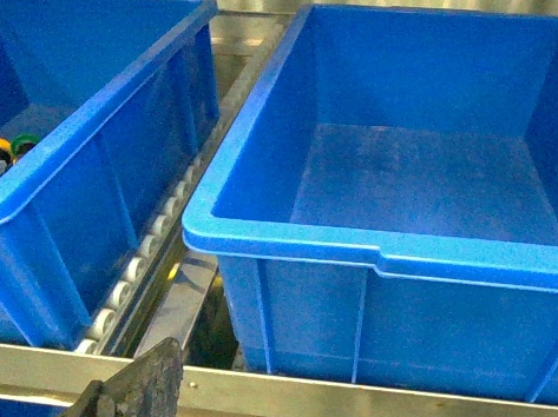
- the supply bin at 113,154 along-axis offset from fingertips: 341 mm
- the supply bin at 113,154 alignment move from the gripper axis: left by 208 mm, then down by 65 mm
